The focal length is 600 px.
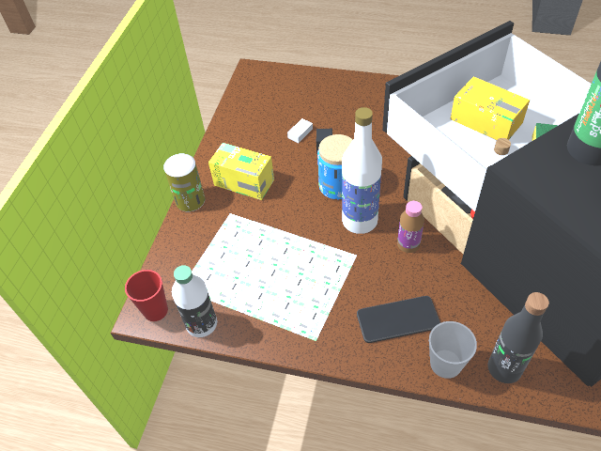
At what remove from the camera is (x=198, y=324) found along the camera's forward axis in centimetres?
110.6

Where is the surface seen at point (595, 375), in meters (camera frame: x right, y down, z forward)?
(0.495, 0.251, 1.009)

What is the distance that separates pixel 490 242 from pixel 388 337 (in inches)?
9.99

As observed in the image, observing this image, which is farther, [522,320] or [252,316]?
[252,316]

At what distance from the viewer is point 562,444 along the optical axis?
1.734 meters

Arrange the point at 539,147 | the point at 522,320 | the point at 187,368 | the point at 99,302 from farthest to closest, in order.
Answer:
the point at 187,368 > the point at 99,302 > the point at 539,147 > the point at 522,320

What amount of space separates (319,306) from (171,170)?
413 millimetres

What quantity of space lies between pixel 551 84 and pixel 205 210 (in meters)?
0.774

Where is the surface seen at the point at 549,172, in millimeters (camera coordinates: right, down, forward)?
(405, -86, 977)

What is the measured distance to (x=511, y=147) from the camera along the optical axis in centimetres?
119.8

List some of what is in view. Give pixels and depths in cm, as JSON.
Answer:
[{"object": "bottle", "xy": [361, 177], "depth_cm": 113.4}, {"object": "cup", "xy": [146, 288], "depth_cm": 116.4}, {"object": "box", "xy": [489, 109], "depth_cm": 117.9}, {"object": "phone", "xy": [397, 318], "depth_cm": 113.6}]

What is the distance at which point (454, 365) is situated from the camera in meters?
0.998

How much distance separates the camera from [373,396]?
73.03 inches

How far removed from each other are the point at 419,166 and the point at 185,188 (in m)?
0.487

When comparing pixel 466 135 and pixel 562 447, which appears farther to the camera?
pixel 562 447

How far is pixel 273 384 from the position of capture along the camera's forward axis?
1895mm

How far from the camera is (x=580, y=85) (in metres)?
1.167

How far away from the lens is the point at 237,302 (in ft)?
3.894
